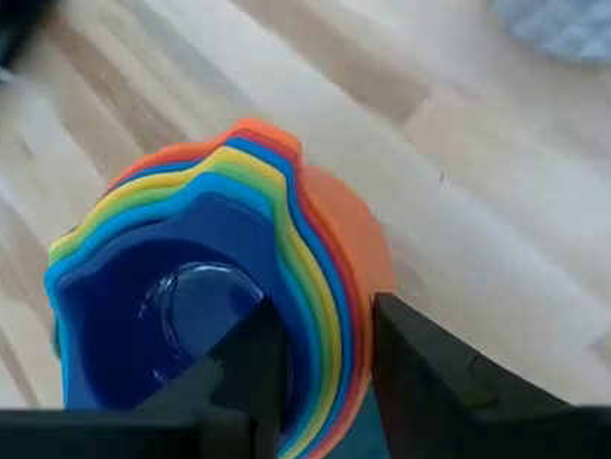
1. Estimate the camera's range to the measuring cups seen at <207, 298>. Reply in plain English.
Looks like 4.8in.
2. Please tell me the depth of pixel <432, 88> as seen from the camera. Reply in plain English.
Looks like 11.3in.
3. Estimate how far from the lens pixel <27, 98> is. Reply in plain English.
That's 18.0in.
